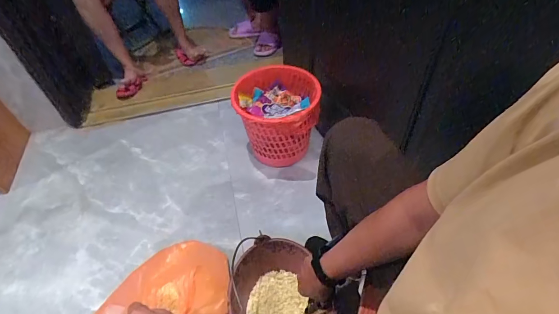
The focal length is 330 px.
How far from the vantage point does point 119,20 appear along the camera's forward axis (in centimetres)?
168.3

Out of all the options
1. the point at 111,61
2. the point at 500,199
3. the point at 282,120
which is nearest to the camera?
the point at 500,199

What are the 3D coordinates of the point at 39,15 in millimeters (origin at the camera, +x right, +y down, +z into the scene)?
(-884, -521, 1206)

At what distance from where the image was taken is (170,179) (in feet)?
3.74

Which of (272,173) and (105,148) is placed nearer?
(272,173)

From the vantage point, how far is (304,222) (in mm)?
1003

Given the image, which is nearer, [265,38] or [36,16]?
[36,16]

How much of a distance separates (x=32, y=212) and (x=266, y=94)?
0.88 metres

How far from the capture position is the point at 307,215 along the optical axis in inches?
40.08

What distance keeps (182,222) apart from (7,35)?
92.5cm

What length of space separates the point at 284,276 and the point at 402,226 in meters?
0.46

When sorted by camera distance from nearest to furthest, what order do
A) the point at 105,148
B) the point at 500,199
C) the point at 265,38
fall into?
the point at 500,199 → the point at 105,148 → the point at 265,38

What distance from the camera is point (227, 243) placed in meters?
0.97

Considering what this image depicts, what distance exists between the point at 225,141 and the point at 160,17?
2.666 ft

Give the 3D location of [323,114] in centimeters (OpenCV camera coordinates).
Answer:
(14.6, -14.3, 108.4)

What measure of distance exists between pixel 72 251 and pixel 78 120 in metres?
0.66

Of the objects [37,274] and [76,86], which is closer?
[37,274]

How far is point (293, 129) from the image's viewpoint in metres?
0.99

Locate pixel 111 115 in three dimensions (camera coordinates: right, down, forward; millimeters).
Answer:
(-749, -184, 1455)

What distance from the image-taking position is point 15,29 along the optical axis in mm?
1156

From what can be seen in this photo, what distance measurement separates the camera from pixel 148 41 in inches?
69.14

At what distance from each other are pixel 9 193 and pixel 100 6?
0.85 metres

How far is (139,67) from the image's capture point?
5.316ft
